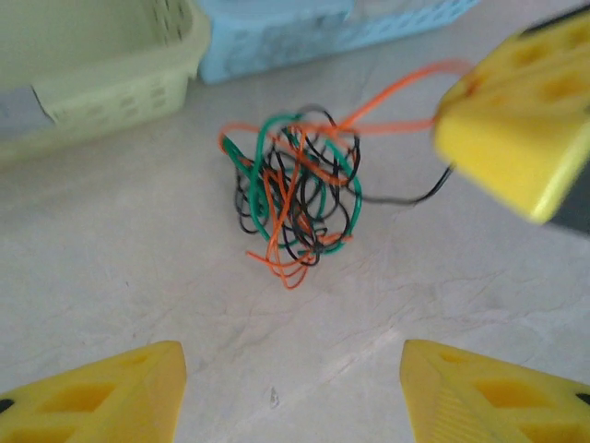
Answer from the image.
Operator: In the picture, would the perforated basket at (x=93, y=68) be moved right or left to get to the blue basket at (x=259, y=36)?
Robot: right
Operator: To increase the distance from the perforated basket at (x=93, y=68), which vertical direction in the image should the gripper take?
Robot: down
